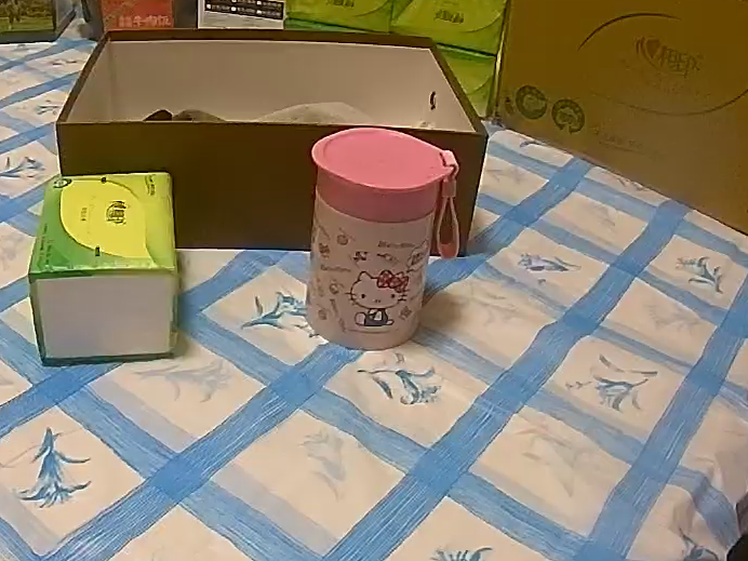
### If the pink cup is pushed straight away from the green tissue pack, which way does the pink cup slide in the image, right or left?
Right

### Which way could the green tissue pack slide in the image and risk hitting the pink cup, right or left?
Right

